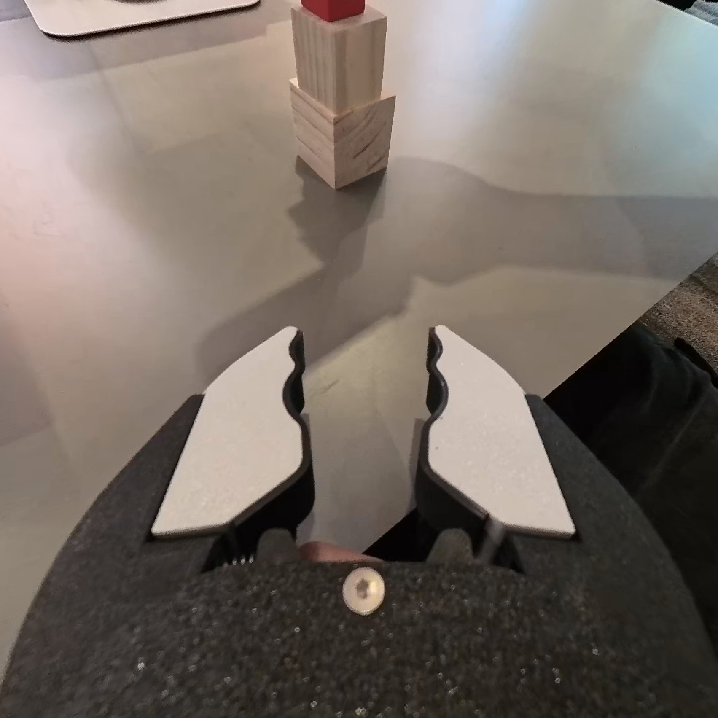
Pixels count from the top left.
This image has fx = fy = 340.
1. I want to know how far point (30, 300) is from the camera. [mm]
roughly 198 mm
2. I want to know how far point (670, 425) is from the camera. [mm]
roughly 285 mm
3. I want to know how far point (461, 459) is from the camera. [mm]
roughly 73 mm
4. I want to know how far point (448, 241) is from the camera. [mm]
roughly 230 mm
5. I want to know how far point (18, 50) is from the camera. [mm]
roughly 317 mm
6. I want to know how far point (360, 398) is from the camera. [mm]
roughly 177 mm
